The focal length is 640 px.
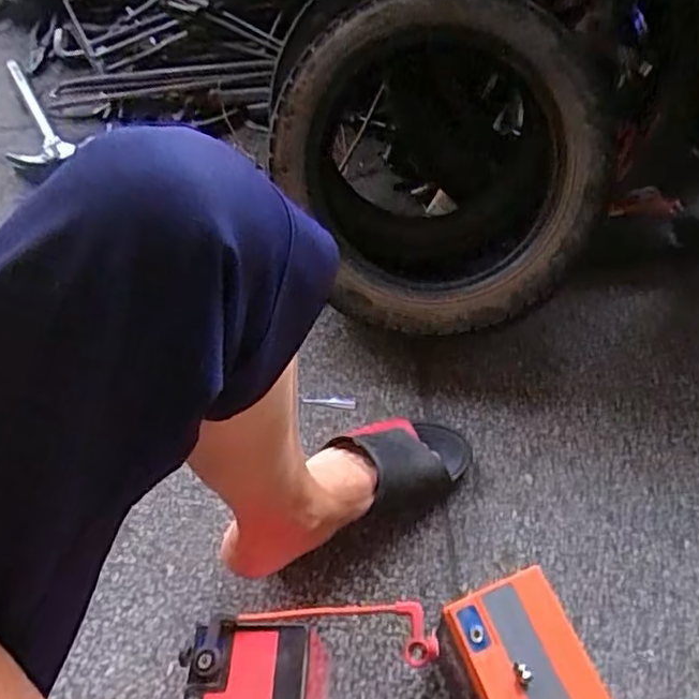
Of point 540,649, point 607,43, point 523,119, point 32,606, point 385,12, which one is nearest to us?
point 32,606

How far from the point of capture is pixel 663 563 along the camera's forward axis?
61.4 centimetres

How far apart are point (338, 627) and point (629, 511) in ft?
1.029

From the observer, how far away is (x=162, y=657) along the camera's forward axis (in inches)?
23.70

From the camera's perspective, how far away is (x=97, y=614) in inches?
24.70

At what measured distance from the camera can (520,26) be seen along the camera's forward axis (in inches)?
27.12

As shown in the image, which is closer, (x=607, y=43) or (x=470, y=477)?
(x=470, y=477)

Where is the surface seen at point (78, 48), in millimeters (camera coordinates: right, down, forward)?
(-484, -543, 1185)

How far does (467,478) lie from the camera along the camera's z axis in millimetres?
660

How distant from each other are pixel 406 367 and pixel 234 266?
49.7 cm

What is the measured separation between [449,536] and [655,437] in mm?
255

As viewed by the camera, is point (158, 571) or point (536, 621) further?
point (158, 571)

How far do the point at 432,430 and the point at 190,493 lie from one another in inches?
10.19

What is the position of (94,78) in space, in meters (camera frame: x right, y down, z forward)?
(-0.428, -0.460, 1.114)

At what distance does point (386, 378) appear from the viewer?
73.9 cm

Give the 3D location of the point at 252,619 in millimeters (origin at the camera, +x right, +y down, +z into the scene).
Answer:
(-64, 181, 444)

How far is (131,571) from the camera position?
64.6cm

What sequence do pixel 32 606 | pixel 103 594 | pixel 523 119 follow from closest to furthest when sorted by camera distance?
pixel 32 606, pixel 103 594, pixel 523 119

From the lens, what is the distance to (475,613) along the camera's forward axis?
0.439 m

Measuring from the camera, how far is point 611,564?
2.018 feet

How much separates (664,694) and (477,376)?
35.1cm

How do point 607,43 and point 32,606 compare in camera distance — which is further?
point 607,43

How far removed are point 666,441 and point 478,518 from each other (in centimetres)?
23.0
